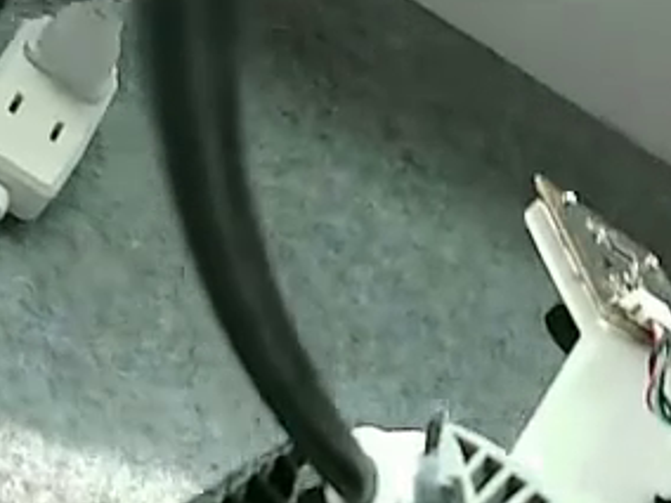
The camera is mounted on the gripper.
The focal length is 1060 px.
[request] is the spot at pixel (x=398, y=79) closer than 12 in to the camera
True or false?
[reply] False.
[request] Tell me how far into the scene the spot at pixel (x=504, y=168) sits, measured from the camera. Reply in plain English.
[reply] Its depth is about 18.7 in.
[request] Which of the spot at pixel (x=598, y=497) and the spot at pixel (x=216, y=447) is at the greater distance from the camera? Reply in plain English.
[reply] Looks like the spot at pixel (x=216, y=447).
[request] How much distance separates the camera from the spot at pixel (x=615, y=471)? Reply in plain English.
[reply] I'd estimate 7.8 in.
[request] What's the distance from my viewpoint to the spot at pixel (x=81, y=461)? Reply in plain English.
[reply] Maybe 11.0 in.
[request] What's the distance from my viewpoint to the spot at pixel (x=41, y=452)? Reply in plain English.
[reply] Its depth is about 10.8 in.
